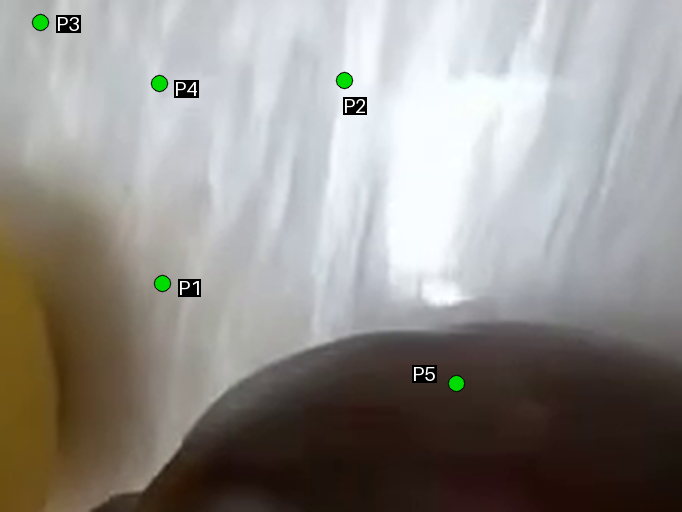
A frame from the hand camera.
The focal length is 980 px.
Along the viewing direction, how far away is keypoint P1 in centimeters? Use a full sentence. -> The depth at keypoint P1 is 16 cm.
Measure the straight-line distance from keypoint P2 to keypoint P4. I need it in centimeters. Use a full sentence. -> The distance separating keypoint P2 and keypoint P4 is roughly 3 cm.
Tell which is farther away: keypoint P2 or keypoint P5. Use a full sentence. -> Of keypoint P2 and keypoint P5, the one with the larger depth is keypoint P2.
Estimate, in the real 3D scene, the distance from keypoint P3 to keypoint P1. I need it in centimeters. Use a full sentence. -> Measured point to point, keypoint P3 and keypoint P1 are 4 cm apart.
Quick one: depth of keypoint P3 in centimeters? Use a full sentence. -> Keypoint P3 is at a depth of 16 cm.
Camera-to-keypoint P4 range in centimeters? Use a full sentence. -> Looking through the camera, keypoint P4 is about 15 cm away.
